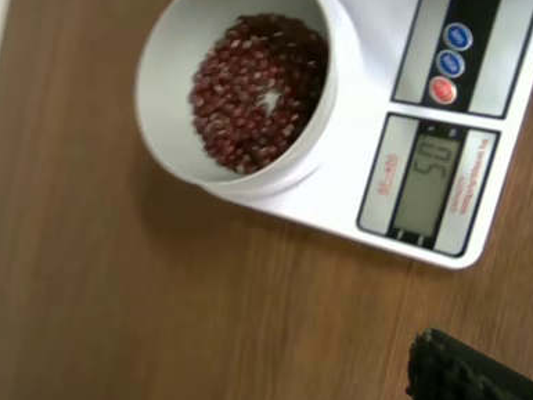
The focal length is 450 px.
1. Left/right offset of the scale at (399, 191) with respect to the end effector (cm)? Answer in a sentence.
Measured sideways from the fingers, the position of the scale at (399, 191) is 10.4 centimeters right.
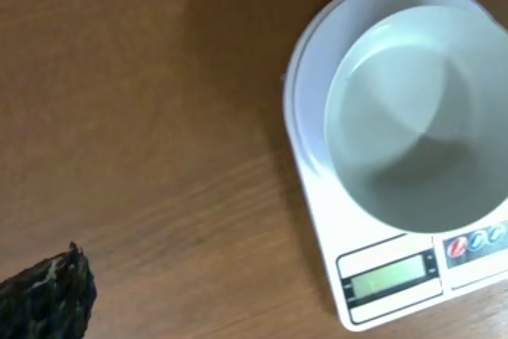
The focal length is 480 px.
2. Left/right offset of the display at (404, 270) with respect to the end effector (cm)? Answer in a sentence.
Measured sideways from the fingers, the position of the display at (404, 270) is 5.4 centimeters right.
